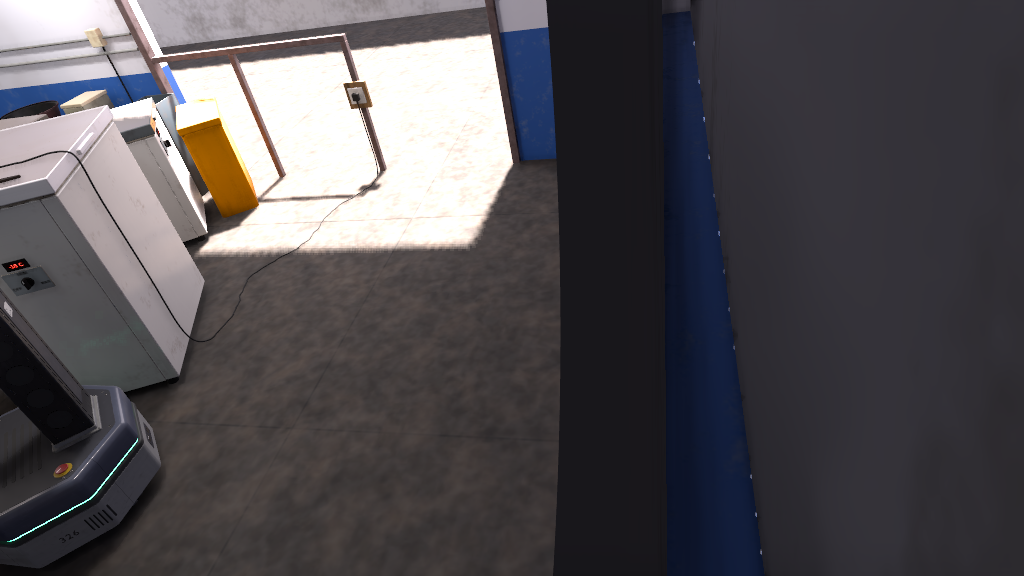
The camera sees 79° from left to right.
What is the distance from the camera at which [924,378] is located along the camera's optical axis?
0.956 feet

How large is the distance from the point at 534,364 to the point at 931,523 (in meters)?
1.836

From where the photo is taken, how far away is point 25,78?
3.616m

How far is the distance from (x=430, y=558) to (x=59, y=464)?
108.1cm

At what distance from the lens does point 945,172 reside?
267 mm

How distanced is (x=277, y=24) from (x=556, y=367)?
6.212 meters

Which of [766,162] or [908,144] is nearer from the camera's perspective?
[908,144]

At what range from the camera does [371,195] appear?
10.876ft

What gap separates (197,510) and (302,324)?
0.835 meters

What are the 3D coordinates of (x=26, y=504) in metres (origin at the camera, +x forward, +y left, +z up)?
(1.647, 1.284, -0.573)

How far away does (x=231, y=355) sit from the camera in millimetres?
2416

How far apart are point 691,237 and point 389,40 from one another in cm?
514.2

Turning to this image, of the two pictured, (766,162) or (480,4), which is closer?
(766,162)

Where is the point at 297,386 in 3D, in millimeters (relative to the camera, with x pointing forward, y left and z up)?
(2214, 762, -350)

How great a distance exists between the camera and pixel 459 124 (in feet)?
12.801

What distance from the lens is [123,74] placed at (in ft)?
11.415

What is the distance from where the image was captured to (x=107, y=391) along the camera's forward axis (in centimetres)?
196.1

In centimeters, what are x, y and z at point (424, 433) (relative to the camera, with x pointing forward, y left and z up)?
(194.8, 27.4, -45.5)

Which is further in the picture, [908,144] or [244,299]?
[244,299]

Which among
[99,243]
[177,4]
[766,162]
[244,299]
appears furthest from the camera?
[177,4]

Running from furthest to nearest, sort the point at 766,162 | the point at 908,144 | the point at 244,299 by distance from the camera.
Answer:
the point at 244,299, the point at 766,162, the point at 908,144

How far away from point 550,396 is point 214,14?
6.754 m

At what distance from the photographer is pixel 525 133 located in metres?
3.258
